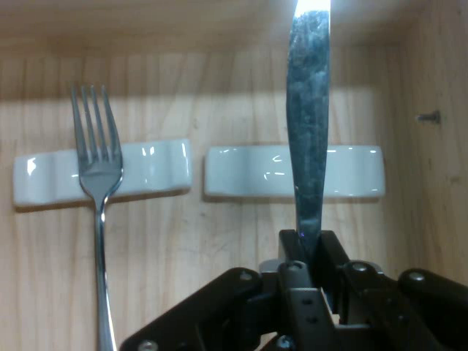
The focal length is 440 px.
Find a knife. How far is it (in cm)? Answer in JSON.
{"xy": [308, 80], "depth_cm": 16.2}
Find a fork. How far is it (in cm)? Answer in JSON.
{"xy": [99, 166], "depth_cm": 27.3}
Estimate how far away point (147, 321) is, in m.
0.268
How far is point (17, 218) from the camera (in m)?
0.280
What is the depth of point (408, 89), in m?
0.286
